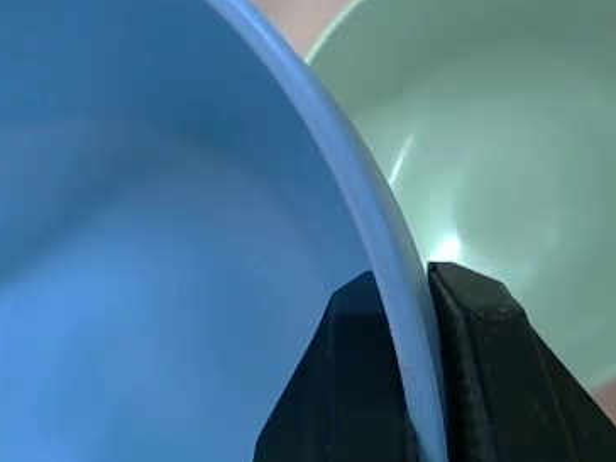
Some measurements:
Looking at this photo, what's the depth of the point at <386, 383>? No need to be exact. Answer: 7 centimetres or so.
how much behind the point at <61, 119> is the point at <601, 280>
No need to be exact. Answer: About 9 centimetres.
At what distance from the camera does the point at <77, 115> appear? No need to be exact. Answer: Depth: 13 centimetres.
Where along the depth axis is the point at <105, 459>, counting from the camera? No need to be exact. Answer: The point at <105, 459> sits about 14 centimetres away.
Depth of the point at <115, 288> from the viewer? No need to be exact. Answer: Looks like 14 centimetres.
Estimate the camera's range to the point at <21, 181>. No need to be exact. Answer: 14 centimetres from the camera.
